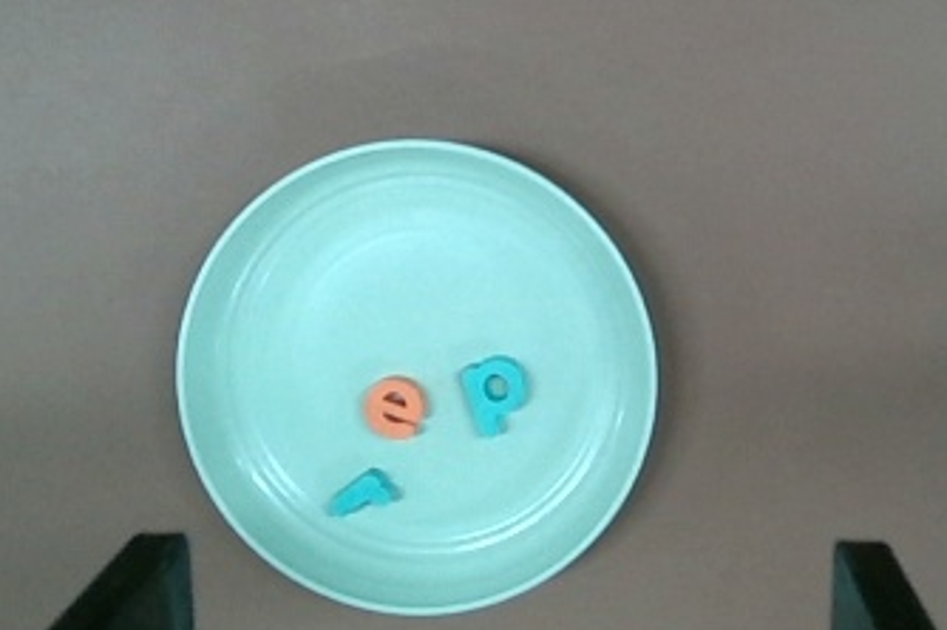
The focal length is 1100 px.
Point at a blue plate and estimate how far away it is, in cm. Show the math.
Position in the image: (426, 262)
Opposite edges: (180, 378), (656, 378)
Size in pixels = 656 - 180 = 476 px
Actual size: about 19.9 cm
Depth = focal length * actual size / size in pixels = 1100 * 19.9 / 476 = 46.0 cm
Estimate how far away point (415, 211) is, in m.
0.466
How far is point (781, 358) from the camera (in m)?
0.474
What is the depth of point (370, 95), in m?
0.471
